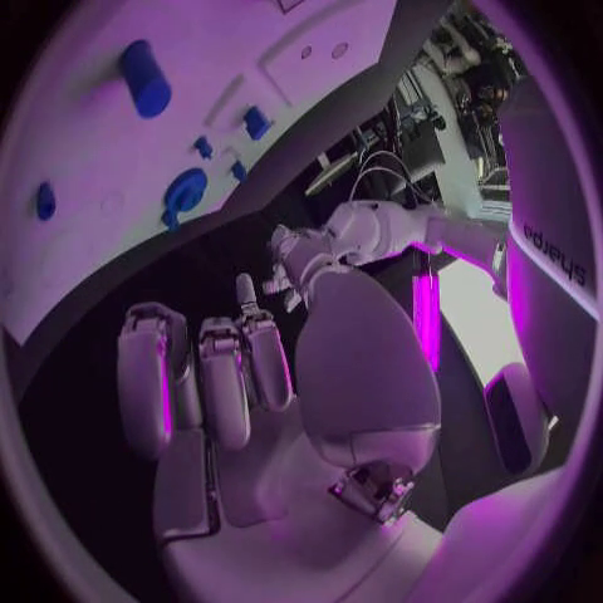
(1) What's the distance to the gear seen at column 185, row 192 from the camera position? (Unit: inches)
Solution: Estimated at 6.4 inches.
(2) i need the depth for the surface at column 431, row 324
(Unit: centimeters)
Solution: Roughly 60.5 centimeters.
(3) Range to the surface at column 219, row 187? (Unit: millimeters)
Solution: The camera is 251 millimeters from the surface at column 219, row 187.
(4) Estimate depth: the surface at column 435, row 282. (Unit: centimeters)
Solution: The camera is 59.6 centimeters from the surface at column 435, row 282.
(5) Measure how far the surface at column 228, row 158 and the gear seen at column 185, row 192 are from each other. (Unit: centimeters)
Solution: The distance is about 7.6 centimeters.
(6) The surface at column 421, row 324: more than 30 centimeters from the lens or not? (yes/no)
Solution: Yes
